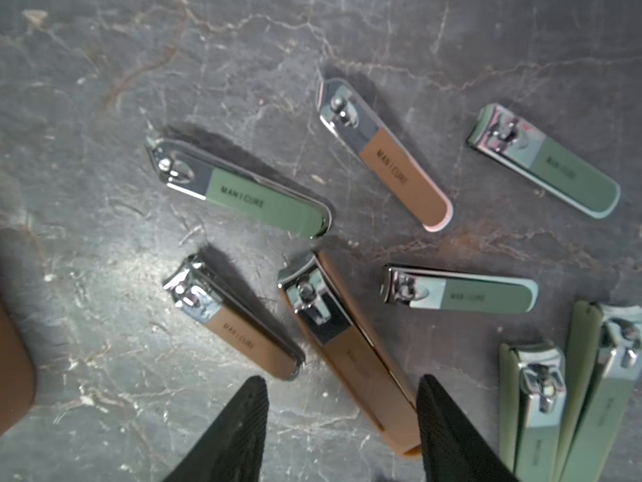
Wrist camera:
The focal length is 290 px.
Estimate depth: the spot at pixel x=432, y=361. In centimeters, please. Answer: It's roughly 11.1cm from the lens.
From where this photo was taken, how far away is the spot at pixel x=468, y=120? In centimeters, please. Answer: Its depth is about 9.3cm.
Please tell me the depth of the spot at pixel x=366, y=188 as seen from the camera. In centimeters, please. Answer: Approximately 10.0cm.
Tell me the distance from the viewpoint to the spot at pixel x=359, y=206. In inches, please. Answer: The spot at pixel x=359, y=206 sits about 4.0in away.
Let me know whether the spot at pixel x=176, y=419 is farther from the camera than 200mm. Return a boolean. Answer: false
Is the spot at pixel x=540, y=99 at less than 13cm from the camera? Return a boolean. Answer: true
